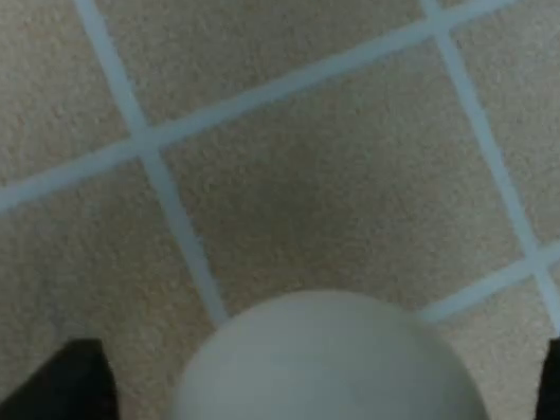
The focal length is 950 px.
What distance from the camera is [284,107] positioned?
0.140m

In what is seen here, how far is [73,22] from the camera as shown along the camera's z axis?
5.23 inches

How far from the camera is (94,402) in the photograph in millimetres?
105

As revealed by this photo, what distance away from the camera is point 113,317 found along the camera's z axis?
0.132m

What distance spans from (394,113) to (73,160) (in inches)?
1.89

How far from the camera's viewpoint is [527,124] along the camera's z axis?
150 millimetres

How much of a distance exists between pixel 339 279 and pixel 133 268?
1.18 inches

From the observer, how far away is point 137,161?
0.134m

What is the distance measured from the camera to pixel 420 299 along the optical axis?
0.470ft

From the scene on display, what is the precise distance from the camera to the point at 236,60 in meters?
0.138

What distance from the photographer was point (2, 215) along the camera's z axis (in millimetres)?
129

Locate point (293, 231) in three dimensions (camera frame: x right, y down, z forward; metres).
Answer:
(0.002, 0.003, 0.139)

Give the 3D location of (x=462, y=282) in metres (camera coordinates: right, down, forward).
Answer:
(0.028, 0.011, 0.145)

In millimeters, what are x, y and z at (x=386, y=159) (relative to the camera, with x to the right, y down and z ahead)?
(16, -8, 143)

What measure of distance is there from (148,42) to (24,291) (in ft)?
0.126

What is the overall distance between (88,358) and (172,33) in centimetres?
5.1

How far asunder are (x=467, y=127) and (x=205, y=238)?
0.146 ft
